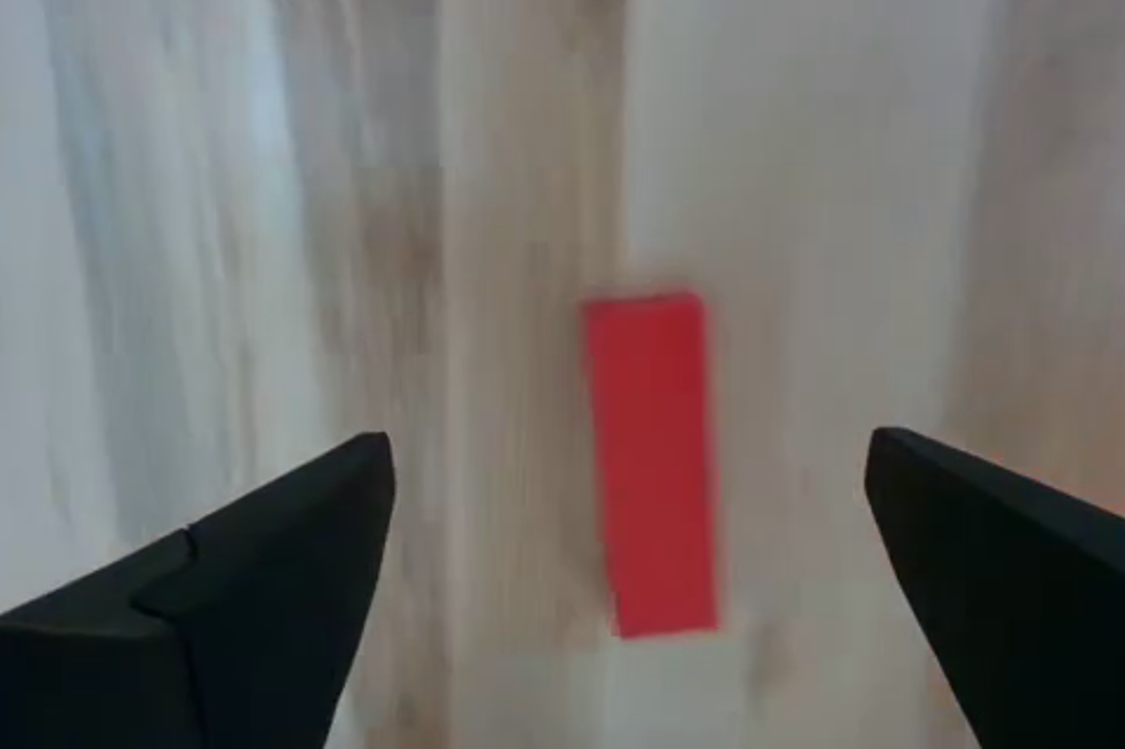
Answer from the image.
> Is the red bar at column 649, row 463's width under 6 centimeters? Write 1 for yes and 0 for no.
1
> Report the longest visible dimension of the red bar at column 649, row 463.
approx. 9.0 centimeters
